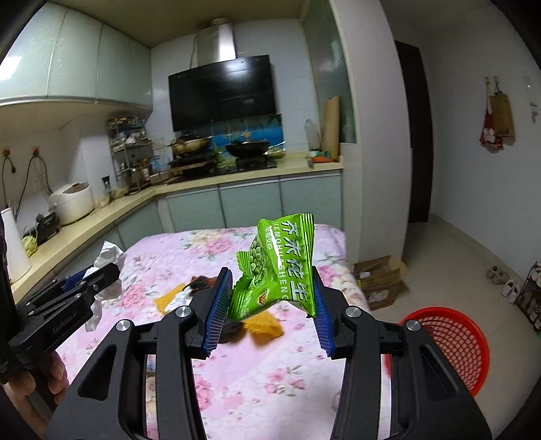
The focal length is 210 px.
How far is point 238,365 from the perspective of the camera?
0.23 m

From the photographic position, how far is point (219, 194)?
3.982 feet

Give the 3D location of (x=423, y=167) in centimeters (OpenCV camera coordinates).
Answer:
(165.1, -58.7, 171.5)

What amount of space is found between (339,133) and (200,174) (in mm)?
933

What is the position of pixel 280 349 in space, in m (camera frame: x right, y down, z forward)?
(0.017, 0.178, 0.252)

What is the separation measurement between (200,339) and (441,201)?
8.317 ft

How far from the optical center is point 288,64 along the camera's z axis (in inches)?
53.53

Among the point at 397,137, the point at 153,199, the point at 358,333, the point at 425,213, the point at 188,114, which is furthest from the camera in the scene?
the point at 425,213

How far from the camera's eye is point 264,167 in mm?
1261

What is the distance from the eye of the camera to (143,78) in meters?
1.22

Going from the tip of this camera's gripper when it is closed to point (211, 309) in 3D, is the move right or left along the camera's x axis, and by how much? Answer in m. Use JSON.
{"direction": "left", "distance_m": 0.025}

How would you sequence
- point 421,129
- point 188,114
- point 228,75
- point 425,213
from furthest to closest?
point 425,213 > point 421,129 > point 188,114 > point 228,75

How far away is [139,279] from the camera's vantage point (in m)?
0.43

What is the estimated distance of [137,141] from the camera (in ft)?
4.29

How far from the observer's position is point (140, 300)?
36.8cm

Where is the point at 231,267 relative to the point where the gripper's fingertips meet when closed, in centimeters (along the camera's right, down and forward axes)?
(-8.5, 6.7, 33.4)

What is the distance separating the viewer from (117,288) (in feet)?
0.53

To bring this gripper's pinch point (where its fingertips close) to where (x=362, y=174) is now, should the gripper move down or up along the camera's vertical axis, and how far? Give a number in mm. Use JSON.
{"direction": "up", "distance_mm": 263}

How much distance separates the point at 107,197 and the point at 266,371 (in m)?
1.36

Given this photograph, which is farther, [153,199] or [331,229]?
[153,199]

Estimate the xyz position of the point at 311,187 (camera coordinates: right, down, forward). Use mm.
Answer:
(252, -207, 1202)

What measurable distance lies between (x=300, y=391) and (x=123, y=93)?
5.848 feet

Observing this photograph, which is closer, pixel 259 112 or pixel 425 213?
pixel 259 112

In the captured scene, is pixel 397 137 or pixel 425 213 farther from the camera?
pixel 425 213

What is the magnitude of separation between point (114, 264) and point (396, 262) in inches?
50.70

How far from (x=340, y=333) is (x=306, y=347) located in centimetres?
22.4

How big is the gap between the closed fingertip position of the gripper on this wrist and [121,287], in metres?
0.16
